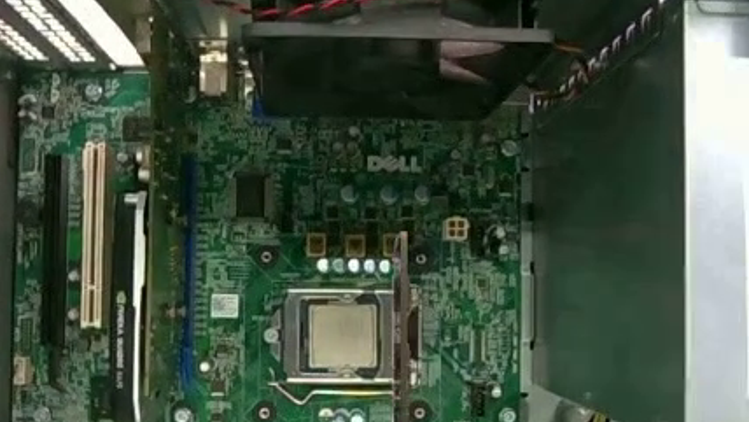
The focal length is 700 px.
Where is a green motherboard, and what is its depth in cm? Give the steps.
Location: (210, 247)
Edge pixels: (16, 309), (518, 309)
Span in pixels = 518 − 16 = 502 px
Physical span ≈ 24.2 cm
Distance = focal length × physical span ÷ span in pixels = 700 × 24.2 ÷ 502 = 33.7 cm
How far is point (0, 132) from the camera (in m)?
0.319
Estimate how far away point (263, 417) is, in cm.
33.3
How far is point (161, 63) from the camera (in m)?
0.279
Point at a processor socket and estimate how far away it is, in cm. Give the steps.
Location: (338, 331)
Edge pixels: (337, 289), (337, 382)
Span in pixels = 382 − 289 = 93 px
Physical span ≈ 4.4 cm
Distance = focal length × physical span ÷ span in pixels = 700 × 4.4 ÷ 93 = 33.1 cm
